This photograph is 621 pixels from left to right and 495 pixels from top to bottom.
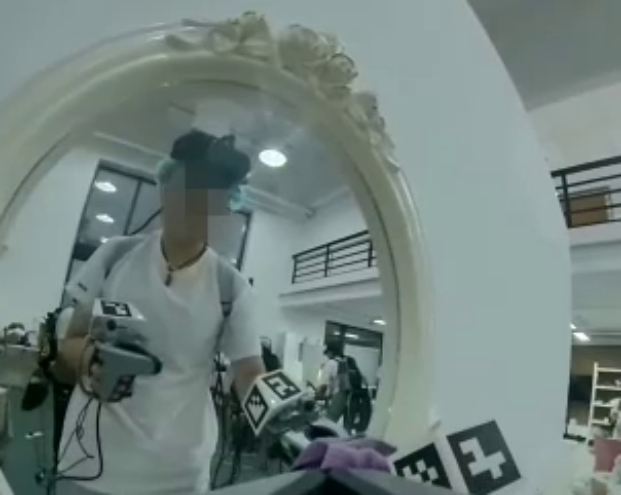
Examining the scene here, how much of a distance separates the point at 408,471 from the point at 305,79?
15.85 inches

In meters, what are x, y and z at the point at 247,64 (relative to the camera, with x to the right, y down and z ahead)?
(-0.064, -0.192, 0.313)

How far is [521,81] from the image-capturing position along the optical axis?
3.496m

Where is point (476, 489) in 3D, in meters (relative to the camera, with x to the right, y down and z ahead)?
(0.115, 0.159, 0.153)

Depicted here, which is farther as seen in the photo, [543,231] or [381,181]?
[543,231]

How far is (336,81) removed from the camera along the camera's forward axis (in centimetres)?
36.1

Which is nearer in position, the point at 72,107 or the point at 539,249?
the point at 72,107

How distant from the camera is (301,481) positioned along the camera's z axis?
0.263ft

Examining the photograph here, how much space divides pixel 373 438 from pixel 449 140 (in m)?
0.538

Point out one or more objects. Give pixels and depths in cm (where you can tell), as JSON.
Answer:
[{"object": "cloth", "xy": [350, 454], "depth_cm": 29.2}, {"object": "mirror", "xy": [163, 315]}]

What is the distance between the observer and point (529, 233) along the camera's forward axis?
2.864ft

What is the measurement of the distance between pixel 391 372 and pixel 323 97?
1.187 ft

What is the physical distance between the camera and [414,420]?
1.196 feet

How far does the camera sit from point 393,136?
1.442 ft

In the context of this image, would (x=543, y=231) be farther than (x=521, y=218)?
Yes

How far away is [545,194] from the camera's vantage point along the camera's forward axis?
118.6 centimetres

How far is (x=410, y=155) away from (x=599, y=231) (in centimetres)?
360.2

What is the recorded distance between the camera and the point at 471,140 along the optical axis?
65.5cm
